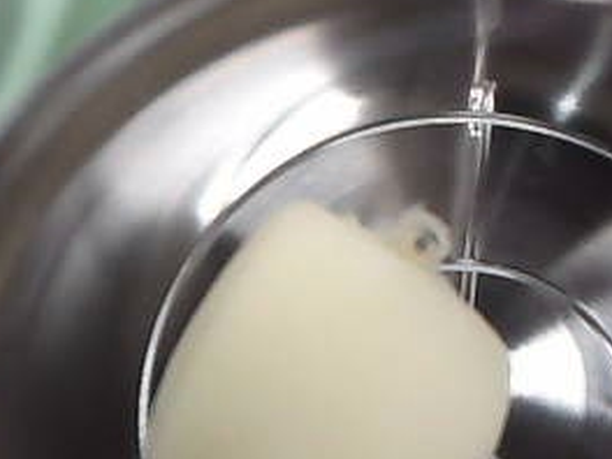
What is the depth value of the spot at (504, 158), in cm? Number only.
16.5
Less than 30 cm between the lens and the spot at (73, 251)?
Yep.
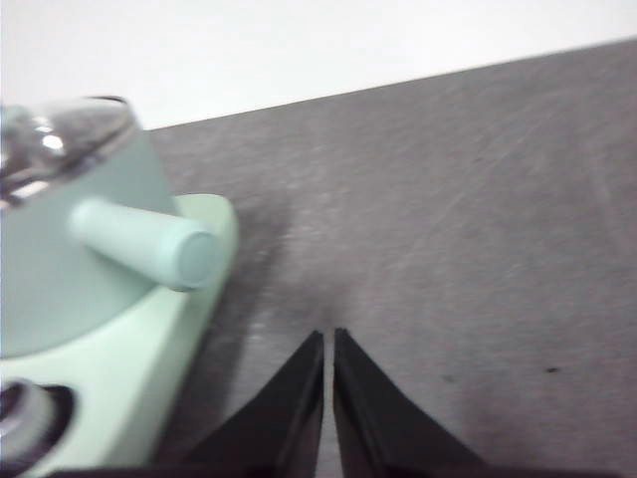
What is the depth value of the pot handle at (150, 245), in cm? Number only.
18.7
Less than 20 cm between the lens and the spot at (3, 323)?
Nope.
